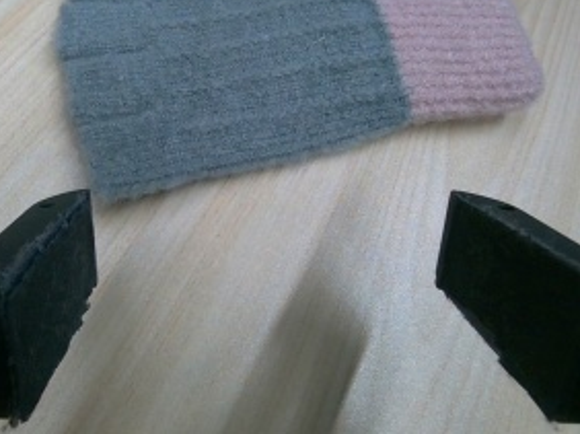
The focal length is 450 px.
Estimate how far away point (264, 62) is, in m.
0.139
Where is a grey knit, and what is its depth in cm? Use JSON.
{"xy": [233, 77], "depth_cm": 13.6}
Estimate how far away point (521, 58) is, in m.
0.153
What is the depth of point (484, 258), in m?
0.081
